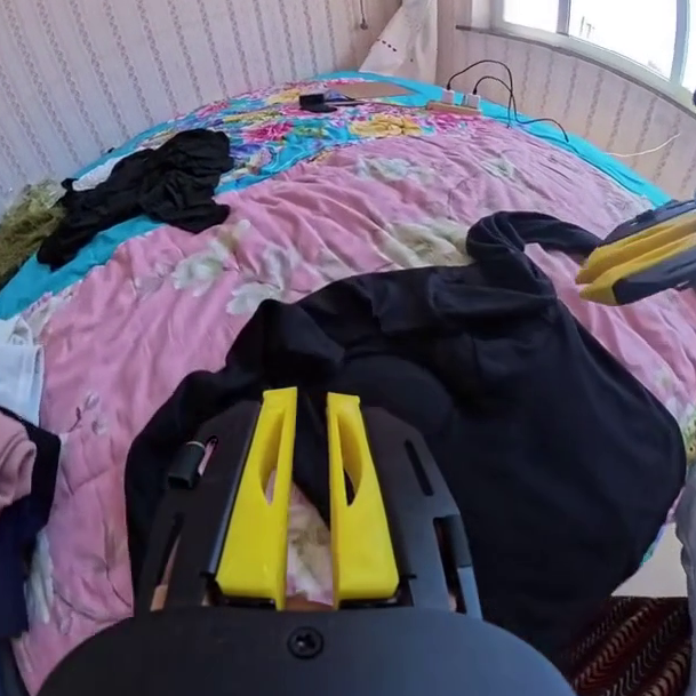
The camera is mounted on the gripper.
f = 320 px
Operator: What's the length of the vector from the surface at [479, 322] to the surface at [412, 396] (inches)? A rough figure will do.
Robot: About 5 inches apart.
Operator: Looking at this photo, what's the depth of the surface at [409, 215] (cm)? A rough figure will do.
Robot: 57 centimeters.
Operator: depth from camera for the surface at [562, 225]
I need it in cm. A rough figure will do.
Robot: Somewhere near 50 centimeters.
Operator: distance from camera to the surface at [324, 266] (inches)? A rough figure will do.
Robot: The camera is 20 inches from the surface at [324, 266].
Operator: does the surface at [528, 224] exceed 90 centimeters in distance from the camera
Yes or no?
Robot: No.
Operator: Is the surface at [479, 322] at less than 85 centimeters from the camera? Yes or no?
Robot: Yes.
